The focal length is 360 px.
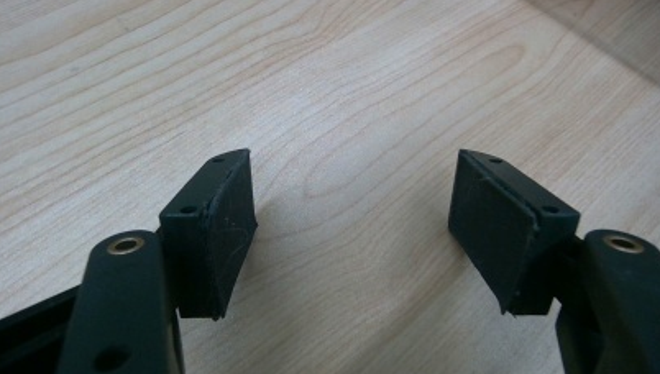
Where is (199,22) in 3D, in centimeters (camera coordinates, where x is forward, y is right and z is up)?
(14.3, -5.2, 6.6)

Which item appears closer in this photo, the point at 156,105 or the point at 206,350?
the point at 206,350

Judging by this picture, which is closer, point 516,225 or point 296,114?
point 516,225

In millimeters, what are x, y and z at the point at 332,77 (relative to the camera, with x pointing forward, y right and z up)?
(131, 1, 40)

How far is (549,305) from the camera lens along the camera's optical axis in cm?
7.1

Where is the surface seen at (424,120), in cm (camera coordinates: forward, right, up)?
(12.3, 3.3, 2.3)

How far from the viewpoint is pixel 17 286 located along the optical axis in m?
0.097

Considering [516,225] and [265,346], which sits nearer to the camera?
[516,225]

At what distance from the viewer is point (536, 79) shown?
0.434ft

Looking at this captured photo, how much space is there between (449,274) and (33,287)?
0.375ft

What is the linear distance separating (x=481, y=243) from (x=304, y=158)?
5.9 centimetres

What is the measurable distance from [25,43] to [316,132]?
0.118 m

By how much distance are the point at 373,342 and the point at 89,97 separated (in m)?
0.124

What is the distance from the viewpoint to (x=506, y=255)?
2.88 inches

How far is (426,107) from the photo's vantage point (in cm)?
12.6

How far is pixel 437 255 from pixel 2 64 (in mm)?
166

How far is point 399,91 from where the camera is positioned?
129 mm

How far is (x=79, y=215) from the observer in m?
0.106

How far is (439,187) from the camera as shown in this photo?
0.367ft

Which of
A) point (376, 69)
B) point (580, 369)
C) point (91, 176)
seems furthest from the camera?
point (376, 69)

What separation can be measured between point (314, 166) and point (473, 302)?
6.1 cm

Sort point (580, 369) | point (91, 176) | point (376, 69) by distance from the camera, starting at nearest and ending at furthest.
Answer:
point (580, 369), point (91, 176), point (376, 69)

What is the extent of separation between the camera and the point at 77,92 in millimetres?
126
